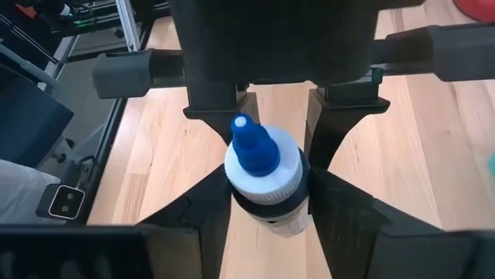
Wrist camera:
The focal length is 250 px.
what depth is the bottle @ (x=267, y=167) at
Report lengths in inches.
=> 3.3 inches
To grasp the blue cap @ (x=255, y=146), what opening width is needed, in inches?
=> 0.5 inches
